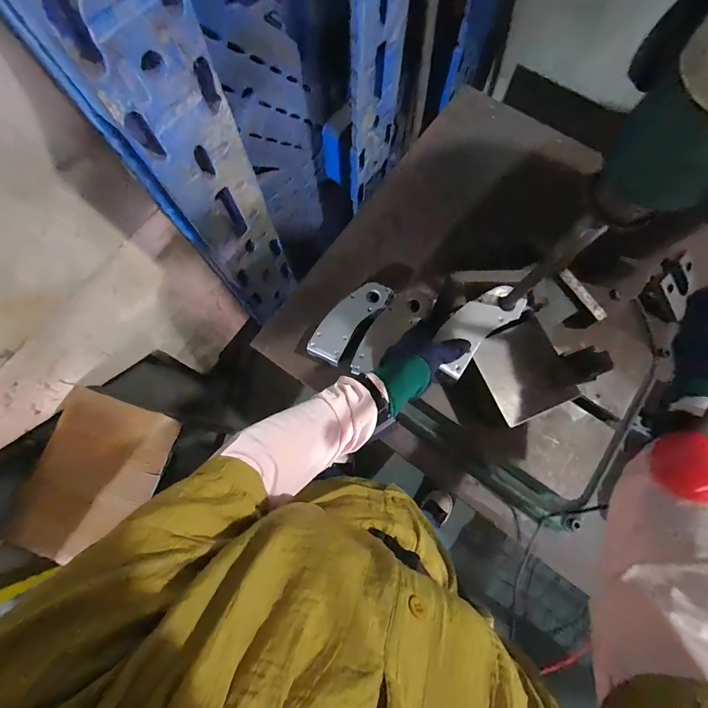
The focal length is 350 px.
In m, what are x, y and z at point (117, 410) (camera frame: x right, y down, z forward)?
(-0.536, 0.128, 0.789)

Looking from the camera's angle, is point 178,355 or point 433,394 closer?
point 433,394

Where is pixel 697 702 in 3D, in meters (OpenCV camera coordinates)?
(0.203, 0.206, 0.206)

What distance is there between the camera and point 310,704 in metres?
0.171

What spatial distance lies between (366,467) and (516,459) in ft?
2.723

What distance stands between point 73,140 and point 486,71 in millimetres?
1207

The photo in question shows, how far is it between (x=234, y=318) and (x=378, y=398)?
3.044ft

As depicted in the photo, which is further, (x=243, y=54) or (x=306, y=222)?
(x=306, y=222)

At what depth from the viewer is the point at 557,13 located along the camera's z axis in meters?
1.005

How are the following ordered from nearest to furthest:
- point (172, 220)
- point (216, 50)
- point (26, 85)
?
point (26, 85), point (216, 50), point (172, 220)

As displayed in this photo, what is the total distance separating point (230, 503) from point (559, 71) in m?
1.474

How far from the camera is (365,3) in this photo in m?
0.554

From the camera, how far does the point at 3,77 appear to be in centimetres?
42.9

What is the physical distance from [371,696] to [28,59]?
2.476 feet

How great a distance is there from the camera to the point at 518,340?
504 millimetres

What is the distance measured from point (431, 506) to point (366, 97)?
122.0 centimetres

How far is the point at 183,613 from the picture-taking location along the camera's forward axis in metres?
0.192

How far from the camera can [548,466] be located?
0.542m

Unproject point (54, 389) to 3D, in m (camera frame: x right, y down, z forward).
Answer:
(-0.640, 0.077, 0.743)

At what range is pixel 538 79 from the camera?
112.6 centimetres

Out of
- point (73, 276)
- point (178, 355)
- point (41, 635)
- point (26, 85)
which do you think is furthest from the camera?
point (178, 355)

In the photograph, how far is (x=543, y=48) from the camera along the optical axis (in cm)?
106.8
